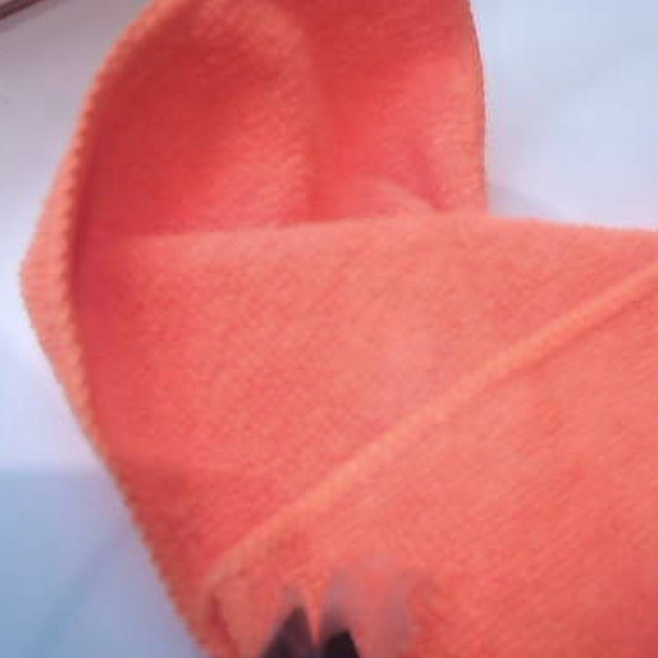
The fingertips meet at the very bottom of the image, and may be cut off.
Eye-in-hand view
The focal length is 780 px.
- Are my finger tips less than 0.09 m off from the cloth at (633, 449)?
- yes
